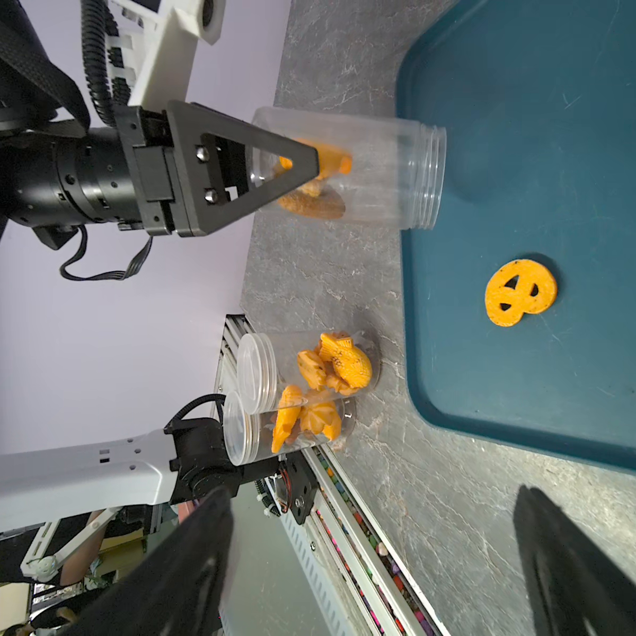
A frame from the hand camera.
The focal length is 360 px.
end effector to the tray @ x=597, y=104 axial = 17 cm
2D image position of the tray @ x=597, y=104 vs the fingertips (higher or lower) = Higher
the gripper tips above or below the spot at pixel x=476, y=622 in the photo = Above
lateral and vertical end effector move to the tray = Right: 13 cm / up: 9 cm
